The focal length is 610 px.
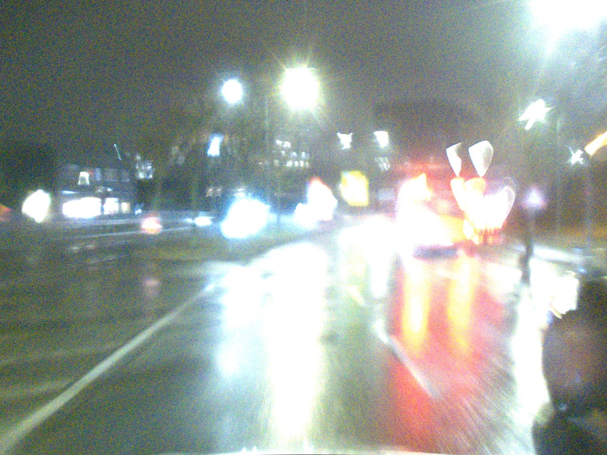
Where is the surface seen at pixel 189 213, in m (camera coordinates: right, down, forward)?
(-4.70, -0.56, 25.28)

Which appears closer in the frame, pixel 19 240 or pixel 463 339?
pixel 463 339

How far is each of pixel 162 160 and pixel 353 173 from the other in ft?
176

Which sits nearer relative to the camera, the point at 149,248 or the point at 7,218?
the point at 149,248

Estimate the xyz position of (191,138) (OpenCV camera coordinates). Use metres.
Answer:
(-4.61, -3.52, 25.32)

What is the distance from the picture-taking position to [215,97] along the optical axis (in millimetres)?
24396

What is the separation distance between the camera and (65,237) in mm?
45935

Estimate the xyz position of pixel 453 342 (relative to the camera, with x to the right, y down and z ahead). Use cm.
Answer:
(196, 142, 797)

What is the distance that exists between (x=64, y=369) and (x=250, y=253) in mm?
17840

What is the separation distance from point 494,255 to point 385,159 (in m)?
51.1

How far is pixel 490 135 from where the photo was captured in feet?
85.1

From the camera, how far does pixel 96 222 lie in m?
45.8

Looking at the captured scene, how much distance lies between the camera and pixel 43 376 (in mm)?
5876

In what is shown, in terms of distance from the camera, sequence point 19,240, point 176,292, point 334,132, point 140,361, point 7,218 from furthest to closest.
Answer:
point 334,132, point 7,218, point 19,240, point 176,292, point 140,361

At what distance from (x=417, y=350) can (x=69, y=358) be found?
12.9 ft

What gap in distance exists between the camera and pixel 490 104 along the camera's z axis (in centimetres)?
2662

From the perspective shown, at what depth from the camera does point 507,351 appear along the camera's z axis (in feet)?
24.3

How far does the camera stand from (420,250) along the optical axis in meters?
28.4

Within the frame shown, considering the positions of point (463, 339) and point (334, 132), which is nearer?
point (463, 339)

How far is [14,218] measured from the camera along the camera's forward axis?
3559 centimetres

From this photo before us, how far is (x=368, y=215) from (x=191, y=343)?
69807 mm

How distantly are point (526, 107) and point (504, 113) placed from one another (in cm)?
90

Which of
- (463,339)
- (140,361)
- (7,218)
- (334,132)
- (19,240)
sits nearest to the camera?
(140,361)
